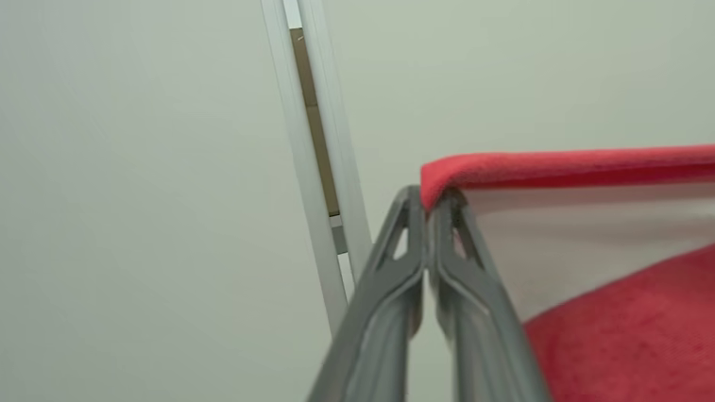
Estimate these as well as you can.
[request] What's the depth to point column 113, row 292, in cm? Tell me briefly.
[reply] Approximately 63 cm.
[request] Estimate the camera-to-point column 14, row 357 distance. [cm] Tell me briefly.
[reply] Looks like 60 cm.
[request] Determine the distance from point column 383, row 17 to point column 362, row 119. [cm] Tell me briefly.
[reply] It comes to 18 cm.
